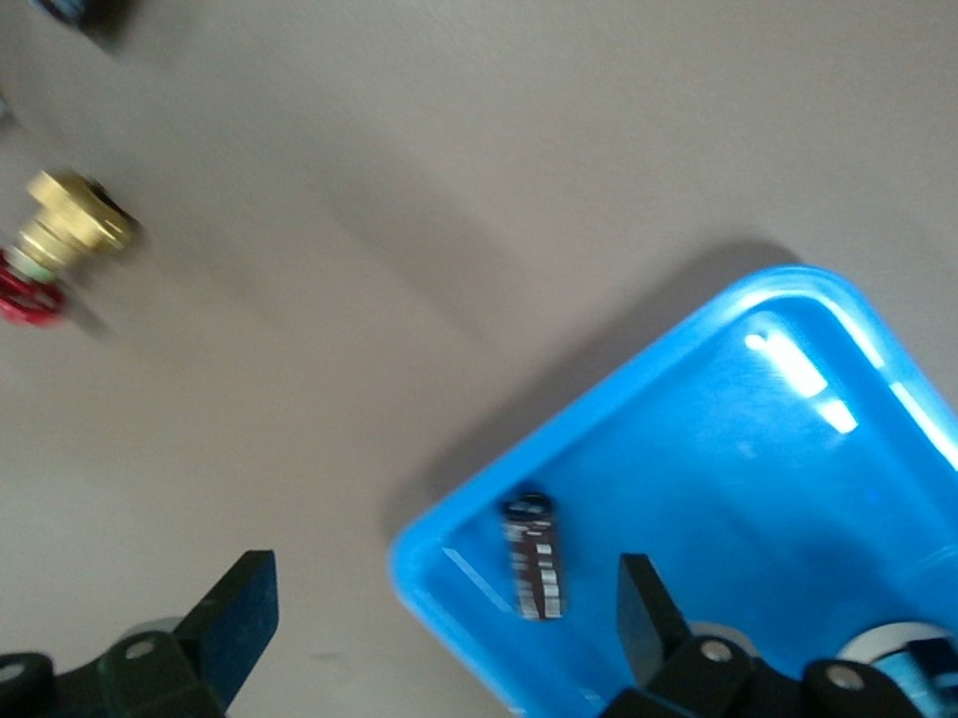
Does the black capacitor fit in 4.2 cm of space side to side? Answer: Yes
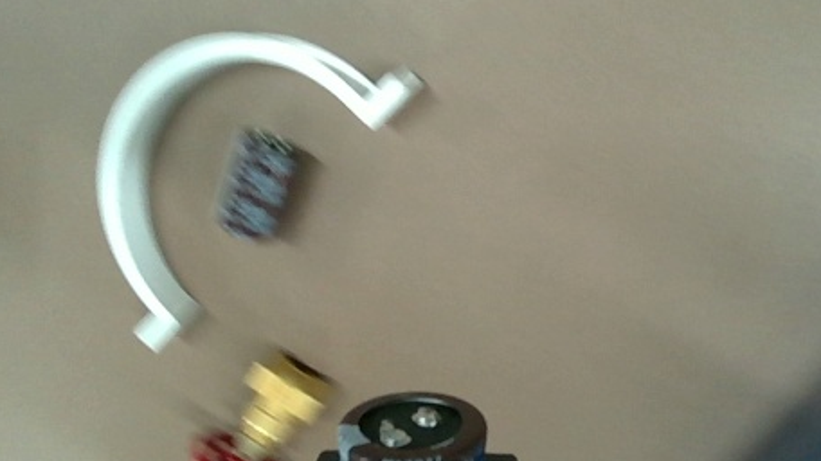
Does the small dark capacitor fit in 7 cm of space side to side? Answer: Yes
